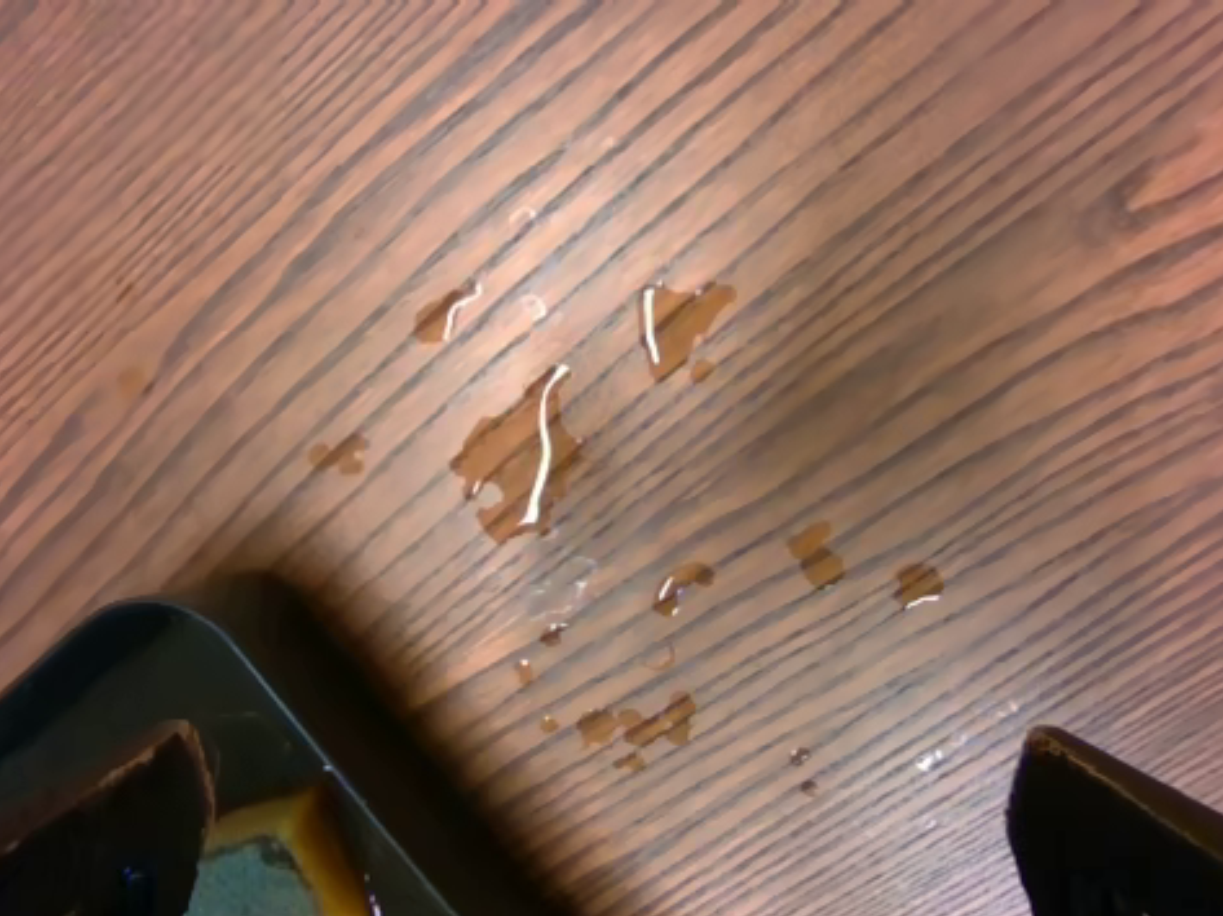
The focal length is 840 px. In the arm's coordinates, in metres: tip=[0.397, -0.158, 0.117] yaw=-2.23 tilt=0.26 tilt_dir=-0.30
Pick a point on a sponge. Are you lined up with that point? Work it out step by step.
Sponge: pixel (262, 870)
Going straight down, the gripper lands at: (651, 510)
Offset right in the picture ≈ -0.095 m
Offset up in the picture ≈ -0.089 m
Picture right, in the arm's axes = (cos(yaw), sin(yaw)) = (cos(-2.23), sin(-2.23)) = (-0.612, -0.790)
Picture up, in the arm's axes = (-sin(yaw), cos(yaw)) = (0.790, -0.612)
Move = offset right × picture right + offset up × picture up = -0.095 × (-0.612, -0.790) + (-0.089) × (0.790, -0.612) = (-0.012, 0.130) m
Goal = tip + move = (0.397, -0.158) + (-0.012, 0.130) = (0.385, -0.028) m
Distance to move = √((-0.012)² + 0.130²) = 0.131 m
Lined up (within 0.02 m)? 0.131 ≥ 0.02, so no
